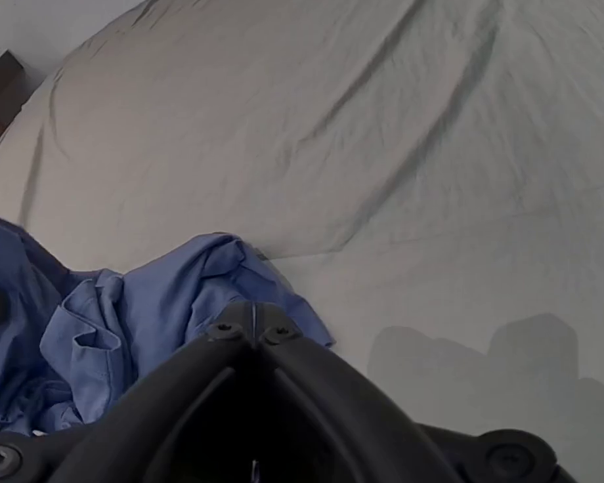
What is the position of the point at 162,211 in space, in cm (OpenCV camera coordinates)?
(-15.0, -2.9, 38.4)

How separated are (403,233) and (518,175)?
0.09 meters

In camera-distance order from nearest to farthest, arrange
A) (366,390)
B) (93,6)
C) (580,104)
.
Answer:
(366,390)
(580,104)
(93,6)

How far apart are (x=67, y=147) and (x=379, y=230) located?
652 millimetres

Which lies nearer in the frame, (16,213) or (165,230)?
(165,230)

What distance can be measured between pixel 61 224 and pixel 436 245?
494 mm

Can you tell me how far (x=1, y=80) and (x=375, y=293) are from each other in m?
2.00

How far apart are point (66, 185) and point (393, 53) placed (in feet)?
1.76

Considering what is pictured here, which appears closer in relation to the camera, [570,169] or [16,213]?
[570,169]

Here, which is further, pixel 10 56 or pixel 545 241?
pixel 10 56

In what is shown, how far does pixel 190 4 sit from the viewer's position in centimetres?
84.2

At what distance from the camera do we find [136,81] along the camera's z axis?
66.1 cm

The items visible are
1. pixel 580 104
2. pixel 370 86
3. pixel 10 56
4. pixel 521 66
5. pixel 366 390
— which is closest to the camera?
pixel 366 390

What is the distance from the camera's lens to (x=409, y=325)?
0.22 meters

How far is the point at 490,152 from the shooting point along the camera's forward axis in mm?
253

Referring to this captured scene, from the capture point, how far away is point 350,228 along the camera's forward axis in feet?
0.91

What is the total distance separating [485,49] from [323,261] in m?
0.25

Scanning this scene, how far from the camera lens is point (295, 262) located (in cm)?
28.1

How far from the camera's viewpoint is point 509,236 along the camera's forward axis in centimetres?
21.9

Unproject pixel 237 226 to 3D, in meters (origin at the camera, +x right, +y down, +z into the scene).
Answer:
(-0.056, -0.013, 0.326)

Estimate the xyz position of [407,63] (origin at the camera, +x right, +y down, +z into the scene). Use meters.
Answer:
(0.112, -0.174, 0.340)

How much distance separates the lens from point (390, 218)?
0.27 m

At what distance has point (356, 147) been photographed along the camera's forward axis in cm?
31.5
